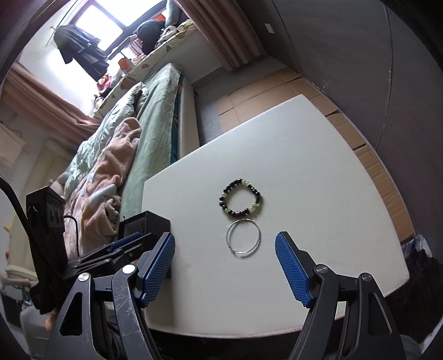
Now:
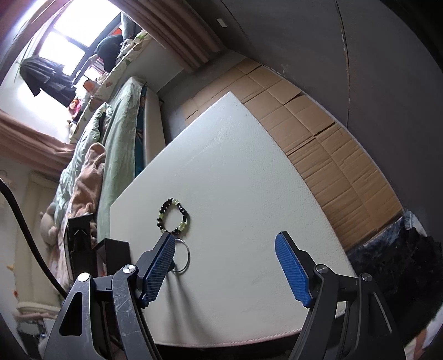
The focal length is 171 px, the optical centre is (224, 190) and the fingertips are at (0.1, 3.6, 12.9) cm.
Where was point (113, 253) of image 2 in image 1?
[153, 227]
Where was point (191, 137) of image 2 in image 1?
[260, 127]
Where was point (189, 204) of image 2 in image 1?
[262, 187]
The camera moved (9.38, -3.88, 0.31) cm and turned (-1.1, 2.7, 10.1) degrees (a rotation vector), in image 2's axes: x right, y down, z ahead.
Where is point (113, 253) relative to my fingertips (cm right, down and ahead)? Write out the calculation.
Match in image 1: (153, 227)
Lens distortion: too large to triangulate
Depth ≈ 26.3 cm
Right of the camera ≈ -21.5 cm
Down from the camera ≈ 12.1 cm
From the fingertips = (right, down, depth) - fingertips = (-21.5, 12.1, 26.3) - (0.1, 3.6, 12.9) = (-21.6, 8.5, 13.4) cm
Is that point where the fingertips would close? no
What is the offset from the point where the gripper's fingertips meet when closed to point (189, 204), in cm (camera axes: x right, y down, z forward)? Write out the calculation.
Match in image 1: (262, 187)
Lens distortion: small
With the camera's turn undone = (262, 187) rotated by (1.1, -2.7, -10.1) degrees = (252, 178)
Shift in x = 252 - 189 = 63 px
Pixels from centre = 252 - 224 = 28 px
Depth = (focal length * move right - pixels from centre * move ahead) / shift = (171 * 9.38 - 28 * 0.31) / 63 = (1603.98 - 8.68) / 63 = 1595.3 / 63 = 25.3 cm
Right of the camera = (x - centre x) * depth / focal length = (189 - 224) * 25.3 / 171 = -5.2 cm
Down from the camera = (y - centre y) * depth / focal length = (204 - 190) * 25.3 / 171 = 2.1 cm
From the fingertips = (right, down, depth) - fingertips = (-5.2, 2.1, 25.3) - (0.1, 3.6, 12.9) = (-5.3, -1.5, 12.4) cm
Is that point where the fingertips would close? no
